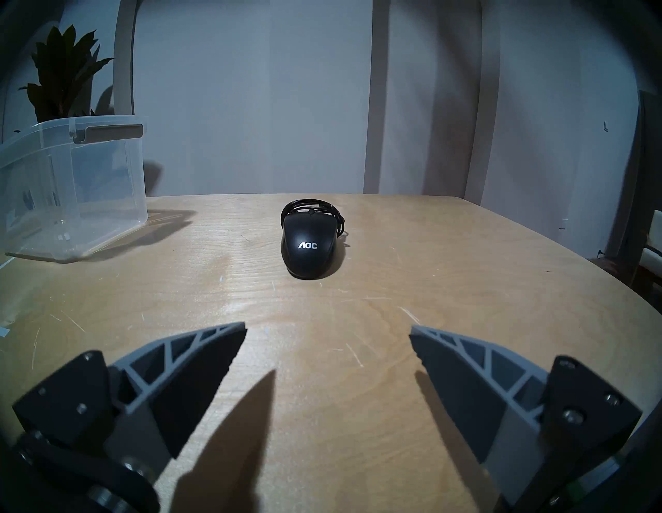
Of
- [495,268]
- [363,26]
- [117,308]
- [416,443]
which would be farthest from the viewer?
[363,26]

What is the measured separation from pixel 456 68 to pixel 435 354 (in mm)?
1896

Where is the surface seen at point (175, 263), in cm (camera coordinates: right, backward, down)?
(-16.0, -25.4, 1.0)

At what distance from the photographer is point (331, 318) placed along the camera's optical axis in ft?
0.603

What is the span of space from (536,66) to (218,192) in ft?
7.070

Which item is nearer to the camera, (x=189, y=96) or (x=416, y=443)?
(x=416, y=443)

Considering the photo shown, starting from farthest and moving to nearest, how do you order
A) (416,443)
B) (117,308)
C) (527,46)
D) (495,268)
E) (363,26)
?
(527,46) > (363,26) > (495,268) > (117,308) > (416,443)

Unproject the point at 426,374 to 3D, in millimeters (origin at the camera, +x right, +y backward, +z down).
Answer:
(56, -137, 68)

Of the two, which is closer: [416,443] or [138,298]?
[416,443]

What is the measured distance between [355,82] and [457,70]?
75.1 centimetres

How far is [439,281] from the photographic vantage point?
235mm

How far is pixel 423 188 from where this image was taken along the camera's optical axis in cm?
164.2

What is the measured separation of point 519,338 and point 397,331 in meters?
0.089

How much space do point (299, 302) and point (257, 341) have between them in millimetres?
50

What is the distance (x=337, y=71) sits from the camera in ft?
3.748

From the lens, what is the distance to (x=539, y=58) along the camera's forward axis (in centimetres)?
118.6

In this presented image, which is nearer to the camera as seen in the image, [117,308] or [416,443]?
[416,443]

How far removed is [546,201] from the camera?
1597mm

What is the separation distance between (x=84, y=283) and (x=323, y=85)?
4.262 ft

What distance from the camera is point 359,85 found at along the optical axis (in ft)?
3.871

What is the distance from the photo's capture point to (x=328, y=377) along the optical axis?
0.446 feet

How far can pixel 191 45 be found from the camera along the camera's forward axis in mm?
1122

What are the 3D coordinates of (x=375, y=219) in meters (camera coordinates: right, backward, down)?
(0.080, -0.410, -0.057)
